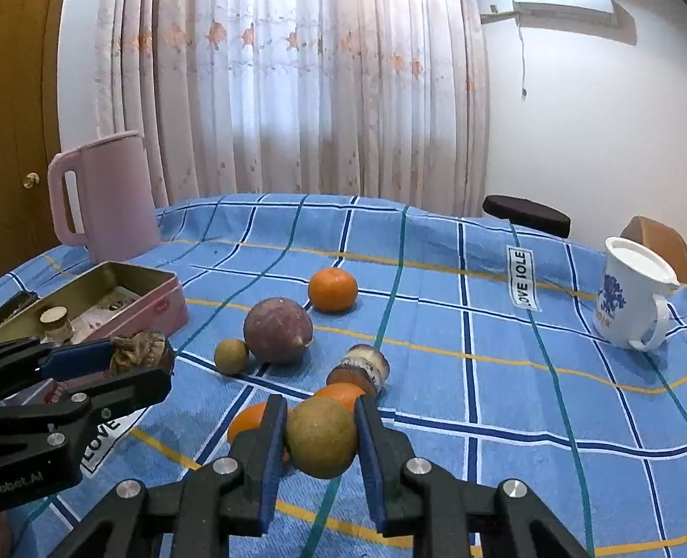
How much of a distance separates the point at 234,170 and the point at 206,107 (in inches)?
10.98

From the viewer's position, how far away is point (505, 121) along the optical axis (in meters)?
2.055

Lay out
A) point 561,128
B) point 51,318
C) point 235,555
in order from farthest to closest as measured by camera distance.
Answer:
1. point 561,128
2. point 51,318
3. point 235,555

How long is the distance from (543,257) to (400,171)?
4.915 feet

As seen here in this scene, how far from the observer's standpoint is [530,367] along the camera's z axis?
8.91 inches

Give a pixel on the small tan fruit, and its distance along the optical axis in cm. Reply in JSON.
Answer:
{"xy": [322, 437], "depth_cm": 9.3}

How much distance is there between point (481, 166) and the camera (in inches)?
86.79

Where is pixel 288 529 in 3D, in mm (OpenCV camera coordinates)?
(-25, 119, 119)

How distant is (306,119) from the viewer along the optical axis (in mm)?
1282

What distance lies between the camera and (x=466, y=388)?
20.8cm

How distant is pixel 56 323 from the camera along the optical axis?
22.6 centimetres

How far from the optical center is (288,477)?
14.7 centimetres

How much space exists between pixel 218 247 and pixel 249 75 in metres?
0.973

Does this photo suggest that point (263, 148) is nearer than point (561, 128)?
Yes

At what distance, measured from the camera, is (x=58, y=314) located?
0.767 feet

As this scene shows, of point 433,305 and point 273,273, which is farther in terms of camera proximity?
point 273,273

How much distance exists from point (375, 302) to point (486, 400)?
15.2cm

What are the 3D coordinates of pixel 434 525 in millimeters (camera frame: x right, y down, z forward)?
(21, 50, 51)
